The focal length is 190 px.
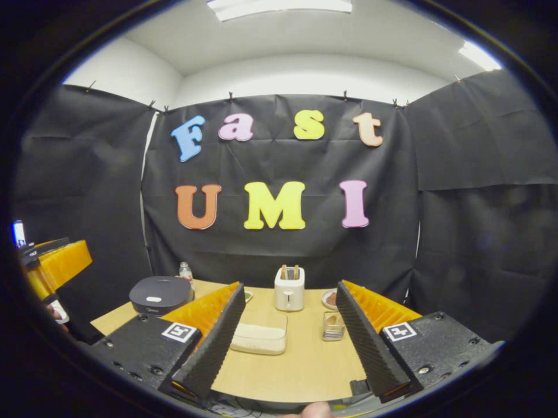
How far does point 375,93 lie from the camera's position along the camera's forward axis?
116.0 cm

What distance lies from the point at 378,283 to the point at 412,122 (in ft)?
4.505

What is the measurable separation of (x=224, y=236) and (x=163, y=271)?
0.599 metres

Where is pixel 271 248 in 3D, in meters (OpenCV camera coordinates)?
(-0.045, 0.269, 1.094)

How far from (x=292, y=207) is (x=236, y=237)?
39.6cm

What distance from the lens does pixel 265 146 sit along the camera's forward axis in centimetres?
115.2

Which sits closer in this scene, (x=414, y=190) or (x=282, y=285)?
(x=282, y=285)

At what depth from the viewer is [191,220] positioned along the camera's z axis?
1119 millimetres

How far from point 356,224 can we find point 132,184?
1.602 meters

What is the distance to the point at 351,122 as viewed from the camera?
44.62 inches

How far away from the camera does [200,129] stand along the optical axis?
1.155 metres

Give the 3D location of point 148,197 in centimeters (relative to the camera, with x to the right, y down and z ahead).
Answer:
(-93.9, -9.9, 110.3)

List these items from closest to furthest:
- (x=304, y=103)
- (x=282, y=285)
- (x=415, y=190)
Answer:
(x=282, y=285)
(x=415, y=190)
(x=304, y=103)

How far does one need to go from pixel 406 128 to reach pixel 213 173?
57.98 inches

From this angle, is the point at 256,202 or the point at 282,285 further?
the point at 256,202

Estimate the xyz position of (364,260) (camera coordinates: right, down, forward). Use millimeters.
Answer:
(526, 361, 1035)

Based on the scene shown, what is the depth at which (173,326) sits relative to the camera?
0.062 metres

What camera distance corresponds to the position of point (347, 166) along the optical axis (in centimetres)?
110.8

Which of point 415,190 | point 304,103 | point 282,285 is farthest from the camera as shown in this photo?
point 304,103

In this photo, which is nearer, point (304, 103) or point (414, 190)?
point (414, 190)

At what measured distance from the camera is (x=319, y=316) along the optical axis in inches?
25.84

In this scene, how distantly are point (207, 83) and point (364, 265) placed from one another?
2.172 meters

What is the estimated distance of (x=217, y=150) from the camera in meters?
1.151
